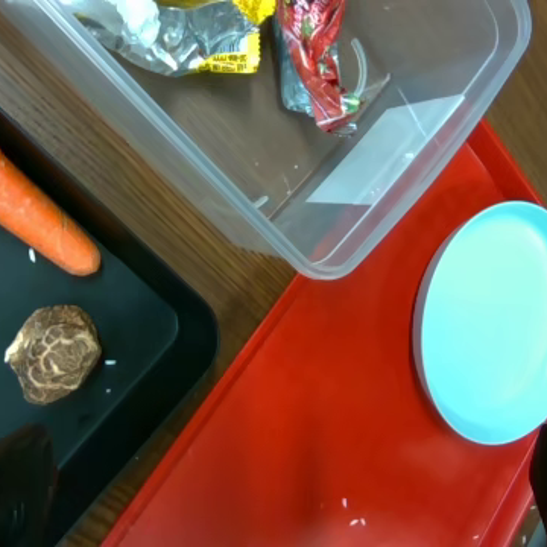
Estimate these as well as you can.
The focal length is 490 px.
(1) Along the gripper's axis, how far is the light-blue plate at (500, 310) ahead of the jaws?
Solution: Measured along the approach axis, the fingertips are short of the light-blue plate at (500, 310) by 270 millimetres.
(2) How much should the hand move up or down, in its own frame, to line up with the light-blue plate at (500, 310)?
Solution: The gripper's vertical error to the light-blue plate at (500, 310), expressed in its own frame, is 126 millimetres down.
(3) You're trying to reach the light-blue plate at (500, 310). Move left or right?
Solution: The side of the gripper that the light-blue plate at (500, 310) is on is the right.
